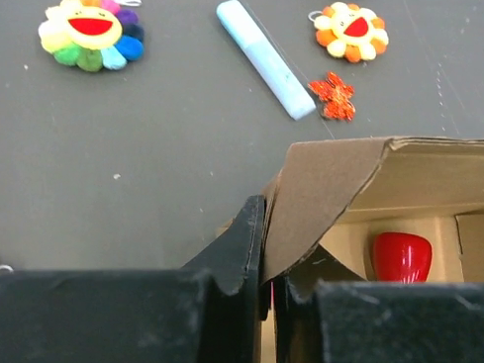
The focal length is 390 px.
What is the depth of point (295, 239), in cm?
9.5
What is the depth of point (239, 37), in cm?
31.6
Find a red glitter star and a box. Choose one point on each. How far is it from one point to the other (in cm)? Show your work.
Red glitter star: at (334, 91), depth ≈ 32.3 cm
Box: at (323, 192), depth ≈ 9.3 cm
Offset in the image plane ≈ 7.6 cm
Depth offset = 32.3 − 9.3 = 23.0 cm
Straight-line distance = √(offset in the image plane² + depth offset²) = √(7.6² + 23.0²) = 24.2 cm
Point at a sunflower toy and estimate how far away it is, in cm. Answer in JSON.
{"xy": [89, 34], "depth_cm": 27.4}
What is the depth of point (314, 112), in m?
0.318
